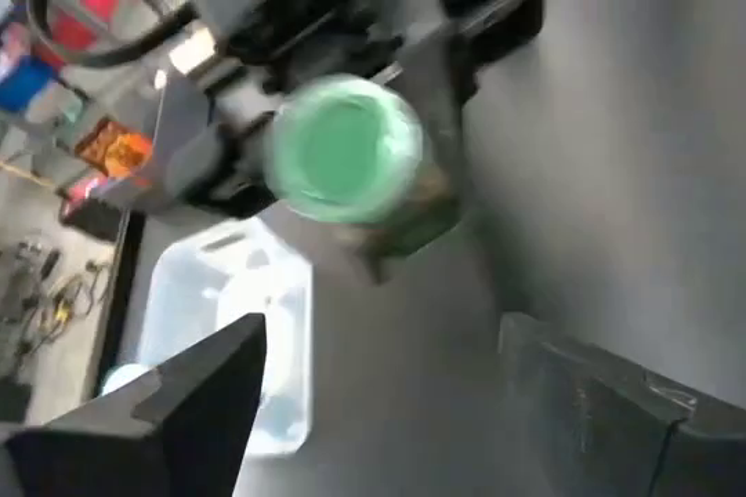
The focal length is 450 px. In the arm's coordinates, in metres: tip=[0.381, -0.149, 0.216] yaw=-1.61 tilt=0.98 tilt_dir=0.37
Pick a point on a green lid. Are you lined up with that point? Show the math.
Green lid: pixel (347, 135)
Spot straight below the gripper: (547, 436)
Offset right in the picture ≈ -0.004 m
Offset up in the picture ≈ 0.058 m
Picture right, in the arm's axes = (cos(yaw), sin(yaw)) = (cos(-1.61), sin(-1.61)) = (-0.039, -0.999)
Picture up, in the arm's axes = (-sin(yaw), cos(yaw)) = (0.999, -0.039)
Move = offset right × picture right + offset up × picture up = -0.004 × (-0.039, -0.999) + 0.058 × (0.999, -0.039) = (0.058, 0.002) m
Target = tip + move = (0.381, -0.149) + (0.058, 0.002) = (0.439, -0.147) m
Distance to move = √(0.058² + 0.002²) = 0.058 m
Lined up (within 0.02 m)? 0.058 ≥ 0.02, so no
